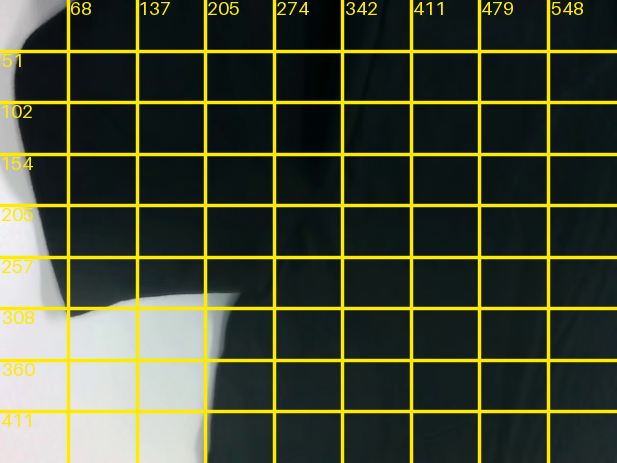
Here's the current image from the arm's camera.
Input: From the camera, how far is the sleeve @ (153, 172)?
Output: About 226 millimeters from the camera.
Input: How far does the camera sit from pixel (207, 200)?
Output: Somewhere near 241 millimeters.
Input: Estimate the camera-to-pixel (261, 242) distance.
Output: Roughly 260 millimeters.
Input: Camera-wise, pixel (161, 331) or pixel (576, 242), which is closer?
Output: Pixel (161, 331), by the look of it.
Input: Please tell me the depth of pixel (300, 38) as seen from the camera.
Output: Its depth is about 233 millimeters.
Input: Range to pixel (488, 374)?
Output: Somewhere near 382 millimeters.
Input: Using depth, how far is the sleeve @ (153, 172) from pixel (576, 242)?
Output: My estimate is 268 millimeters.
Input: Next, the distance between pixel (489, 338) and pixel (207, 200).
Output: About 214 millimeters, straight-line.
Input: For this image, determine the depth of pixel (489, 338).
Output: 365 millimeters.
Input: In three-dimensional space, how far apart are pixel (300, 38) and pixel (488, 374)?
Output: Approximately 257 millimeters.
